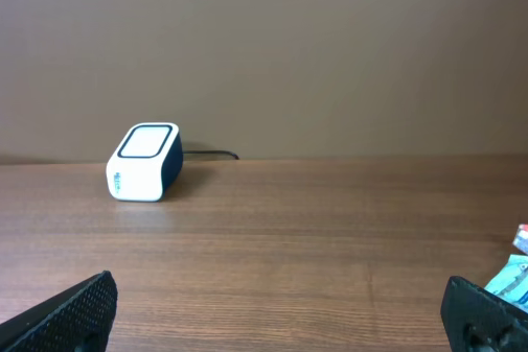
Between saying the scanner is on the photo's right and saying it is on the photo's left, which is accurate, the first or the second?

The second.

Which vertical rule-of-thirds line is the scanner farther from: right or left?

Right.

